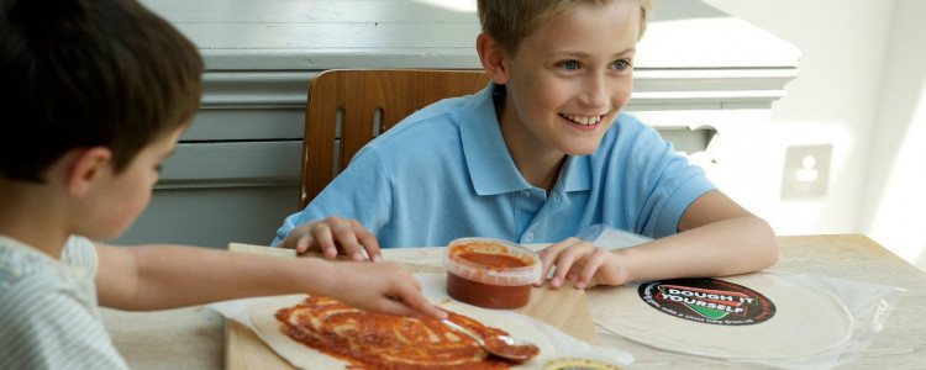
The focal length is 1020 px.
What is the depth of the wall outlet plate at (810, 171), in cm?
331.4
